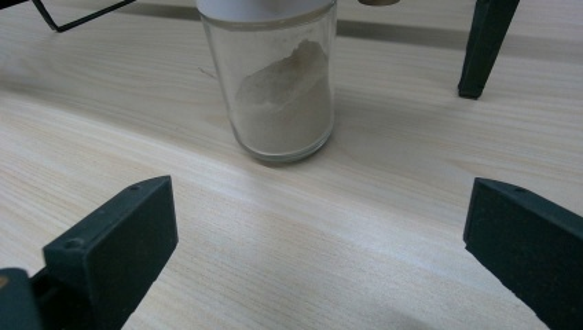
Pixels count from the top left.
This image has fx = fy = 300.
Compute the depth of point (x=105, y=167) in camera coordinates. Tell me briefly. The photo places point (x=105, y=167) at a depth of 0.186 m.
For this image, is the camera closer to point (x=72, y=213) or not, when compared with point (x=116, y=142)? Answer yes or no. Yes.
what depth is point (x=376, y=296) at
Tell me briefly. The camera sees point (x=376, y=296) at a depth of 0.123 m.
camera to point (x=481, y=168) distance pls
Use a full sentence. As far as I can tell, point (x=481, y=168) is 0.166 m from the camera.
Of point (x=290, y=219) and point (x=245, y=281), which is a longer way from the camera? Use a full sentence. Of point (x=290, y=219) and point (x=245, y=281), the one farther from the camera is point (x=290, y=219).
